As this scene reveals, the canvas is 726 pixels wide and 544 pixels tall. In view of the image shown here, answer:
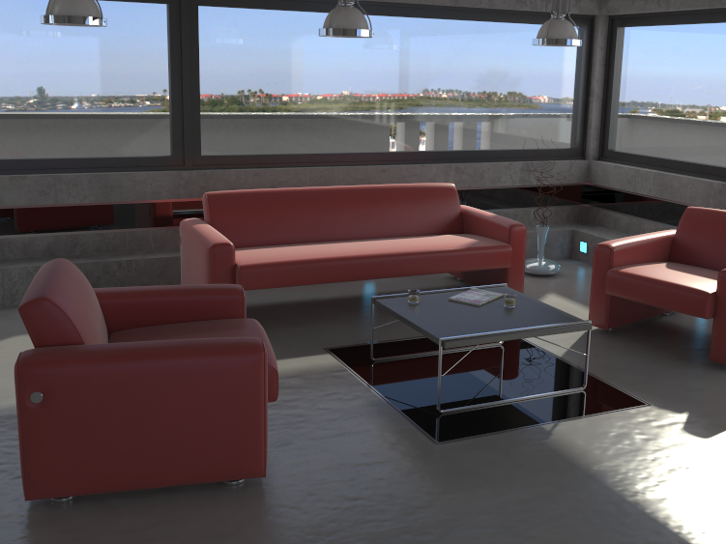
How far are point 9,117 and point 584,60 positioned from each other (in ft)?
18.2

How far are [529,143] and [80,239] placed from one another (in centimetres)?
451

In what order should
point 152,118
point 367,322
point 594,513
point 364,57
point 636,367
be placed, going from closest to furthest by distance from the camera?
point 594,513 → point 636,367 → point 367,322 → point 152,118 → point 364,57

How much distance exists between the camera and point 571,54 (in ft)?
28.8

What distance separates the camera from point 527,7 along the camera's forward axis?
8274 mm

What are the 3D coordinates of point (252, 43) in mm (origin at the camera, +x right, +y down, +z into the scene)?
(-960, -1991, 7465)

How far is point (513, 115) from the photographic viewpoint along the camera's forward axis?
8.66 metres

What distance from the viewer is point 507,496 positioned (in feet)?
12.7

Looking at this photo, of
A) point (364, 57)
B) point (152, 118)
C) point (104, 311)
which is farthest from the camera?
point (364, 57)

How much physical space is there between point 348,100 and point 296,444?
4.33m

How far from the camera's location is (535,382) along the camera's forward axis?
5.28m

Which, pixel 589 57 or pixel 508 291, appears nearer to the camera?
pixel 508 291

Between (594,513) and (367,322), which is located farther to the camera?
(367,322)

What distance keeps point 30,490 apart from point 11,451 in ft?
2.11

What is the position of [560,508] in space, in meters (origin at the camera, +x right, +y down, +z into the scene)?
(0.87, 1.04, 3.76)

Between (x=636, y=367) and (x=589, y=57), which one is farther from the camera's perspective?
(x=589, y=57)

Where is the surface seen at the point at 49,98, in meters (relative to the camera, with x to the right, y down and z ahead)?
(-2.51, -1.40, 6.93)

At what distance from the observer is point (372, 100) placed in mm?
8018

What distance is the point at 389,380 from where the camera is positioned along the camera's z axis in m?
5.28

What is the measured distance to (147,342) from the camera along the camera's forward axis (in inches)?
149

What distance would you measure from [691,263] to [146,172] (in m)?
4.43

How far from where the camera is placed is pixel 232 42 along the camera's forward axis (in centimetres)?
740

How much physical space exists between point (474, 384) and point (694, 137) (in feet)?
13.2
